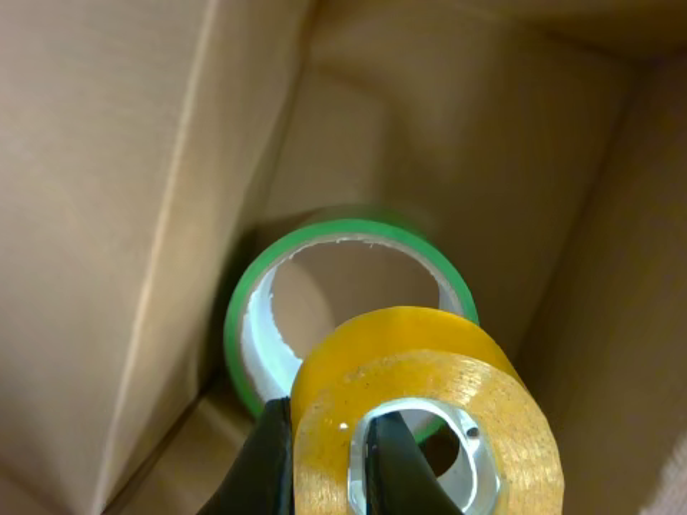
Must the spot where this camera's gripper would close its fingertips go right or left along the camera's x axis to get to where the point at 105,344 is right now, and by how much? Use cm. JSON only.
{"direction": "left", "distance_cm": 6.1}

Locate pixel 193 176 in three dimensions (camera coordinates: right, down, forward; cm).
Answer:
(-4.0, -2.1, 12.3)

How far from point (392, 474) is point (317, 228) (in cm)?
9.6

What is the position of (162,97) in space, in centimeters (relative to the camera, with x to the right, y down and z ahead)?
(-4.3, -3.8, 10.8)

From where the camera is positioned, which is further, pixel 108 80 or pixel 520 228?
pixel 520 228

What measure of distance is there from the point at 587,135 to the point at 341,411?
165mm

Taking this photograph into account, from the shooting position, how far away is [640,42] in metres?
0.17

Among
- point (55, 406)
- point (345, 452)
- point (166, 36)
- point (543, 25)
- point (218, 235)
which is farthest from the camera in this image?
point (543, 25)

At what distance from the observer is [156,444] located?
0.502 ft

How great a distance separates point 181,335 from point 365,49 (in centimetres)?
13.0

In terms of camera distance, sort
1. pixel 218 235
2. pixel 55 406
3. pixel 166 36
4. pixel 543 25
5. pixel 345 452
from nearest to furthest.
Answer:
pixel 345 452
pixel 166 36
pixel 55 406
pixel 218 235
pixel 543 25

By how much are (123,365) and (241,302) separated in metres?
0.04

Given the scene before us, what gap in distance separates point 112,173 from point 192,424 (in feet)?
0.32

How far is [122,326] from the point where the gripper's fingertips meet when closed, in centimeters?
6.4

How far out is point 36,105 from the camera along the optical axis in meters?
0.12

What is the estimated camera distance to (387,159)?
7.68 inches

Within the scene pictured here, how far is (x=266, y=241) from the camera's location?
0.20 m

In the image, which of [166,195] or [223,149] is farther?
[223,149]

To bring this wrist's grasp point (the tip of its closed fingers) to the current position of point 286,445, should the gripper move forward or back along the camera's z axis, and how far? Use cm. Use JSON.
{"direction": "back", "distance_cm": 1.8}

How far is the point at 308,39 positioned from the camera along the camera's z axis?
0.19 meters

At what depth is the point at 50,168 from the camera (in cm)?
11.9

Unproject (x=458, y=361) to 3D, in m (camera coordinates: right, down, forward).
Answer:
(0.019, 0.018, 0.079)

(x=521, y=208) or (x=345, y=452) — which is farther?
(x=521, y=208)

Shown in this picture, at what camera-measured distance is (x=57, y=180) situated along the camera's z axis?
119mm

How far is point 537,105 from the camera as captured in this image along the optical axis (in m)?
0.19

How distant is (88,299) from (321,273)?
0.340 ft

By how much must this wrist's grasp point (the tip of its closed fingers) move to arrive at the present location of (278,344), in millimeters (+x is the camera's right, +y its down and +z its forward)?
(-26, 4, 110)
